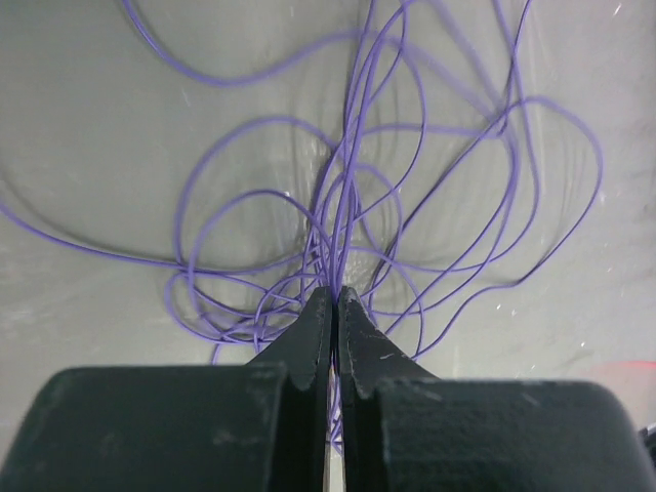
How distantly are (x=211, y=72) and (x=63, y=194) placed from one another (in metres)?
0.08

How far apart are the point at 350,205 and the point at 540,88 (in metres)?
0.14

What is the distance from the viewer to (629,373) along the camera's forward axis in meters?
0.37

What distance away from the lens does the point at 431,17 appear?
0.647 ft

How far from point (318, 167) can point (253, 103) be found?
4.2cm

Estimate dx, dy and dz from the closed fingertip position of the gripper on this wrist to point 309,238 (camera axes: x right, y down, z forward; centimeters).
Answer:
(-1.3, -2.3, 5.0)

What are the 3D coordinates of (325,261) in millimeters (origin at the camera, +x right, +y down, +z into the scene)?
(-4, 8, 202)

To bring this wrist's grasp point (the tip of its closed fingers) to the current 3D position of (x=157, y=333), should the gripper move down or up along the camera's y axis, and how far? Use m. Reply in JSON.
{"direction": "down", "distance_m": 0.021}

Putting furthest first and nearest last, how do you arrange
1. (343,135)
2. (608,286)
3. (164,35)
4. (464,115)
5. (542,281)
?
(608,286) > (542,281) > (464,115) > (343,135) > (164,35)

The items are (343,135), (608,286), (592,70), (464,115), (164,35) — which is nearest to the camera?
(164,35)

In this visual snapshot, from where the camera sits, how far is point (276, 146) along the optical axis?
18.2cm

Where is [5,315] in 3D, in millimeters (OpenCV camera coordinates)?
(-129, 27, 156)

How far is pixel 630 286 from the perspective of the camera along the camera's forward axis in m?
0.33

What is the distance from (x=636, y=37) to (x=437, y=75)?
160 mm

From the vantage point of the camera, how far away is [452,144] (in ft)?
0.73

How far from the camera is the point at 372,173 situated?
0.674 feet

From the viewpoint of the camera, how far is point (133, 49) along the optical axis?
0.15m

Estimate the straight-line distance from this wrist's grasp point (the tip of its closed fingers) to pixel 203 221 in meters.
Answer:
0.07

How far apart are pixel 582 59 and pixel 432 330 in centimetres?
19.2

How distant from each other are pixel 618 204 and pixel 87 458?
1.167 ft

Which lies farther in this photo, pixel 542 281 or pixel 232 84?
pixel 542 281

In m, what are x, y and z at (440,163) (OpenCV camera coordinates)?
(0.059, -0.046, 0.221)

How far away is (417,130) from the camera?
210 mm

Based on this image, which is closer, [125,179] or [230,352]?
[125,179]

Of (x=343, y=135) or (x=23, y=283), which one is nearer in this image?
(x=23, y=283)

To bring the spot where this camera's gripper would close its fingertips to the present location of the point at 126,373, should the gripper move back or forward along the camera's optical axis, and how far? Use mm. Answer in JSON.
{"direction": "back", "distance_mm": 115}

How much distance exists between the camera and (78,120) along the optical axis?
15.0cm
